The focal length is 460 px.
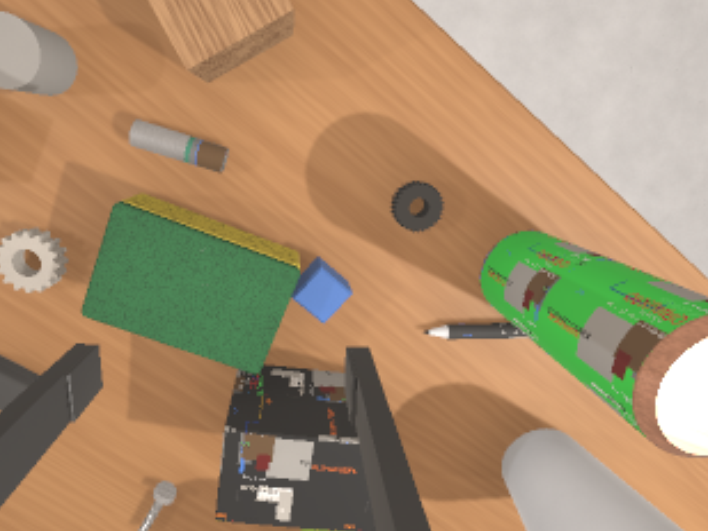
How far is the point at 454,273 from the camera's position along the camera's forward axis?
0.284 metres

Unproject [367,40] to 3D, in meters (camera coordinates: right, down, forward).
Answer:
(0.006, -0.120, 0.239)

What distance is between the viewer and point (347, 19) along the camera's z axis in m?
0.235

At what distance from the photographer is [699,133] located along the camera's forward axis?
3.096 ft

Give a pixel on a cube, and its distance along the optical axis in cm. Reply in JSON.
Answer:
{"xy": [321, 289], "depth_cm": 25.0}

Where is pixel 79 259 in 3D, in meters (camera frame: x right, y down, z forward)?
(-0.161, -0.004, 0.249)

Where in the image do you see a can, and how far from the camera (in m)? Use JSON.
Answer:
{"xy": [644, 344], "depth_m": 0.163}

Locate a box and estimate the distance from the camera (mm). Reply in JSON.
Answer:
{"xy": [292, 454], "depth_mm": 225}

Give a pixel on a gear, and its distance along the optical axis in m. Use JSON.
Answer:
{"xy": [429, 207], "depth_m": 0.258}

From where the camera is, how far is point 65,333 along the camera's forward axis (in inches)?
10.25

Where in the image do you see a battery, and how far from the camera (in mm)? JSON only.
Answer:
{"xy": [177, 145], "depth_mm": 227}

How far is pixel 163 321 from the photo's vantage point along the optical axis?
227 mm

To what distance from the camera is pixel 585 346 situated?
0.612ft

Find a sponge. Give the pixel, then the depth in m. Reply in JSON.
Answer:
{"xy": [191, 282], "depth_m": 0.223}

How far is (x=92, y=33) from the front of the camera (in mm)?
218

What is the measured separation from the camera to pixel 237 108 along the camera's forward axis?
0.784ft
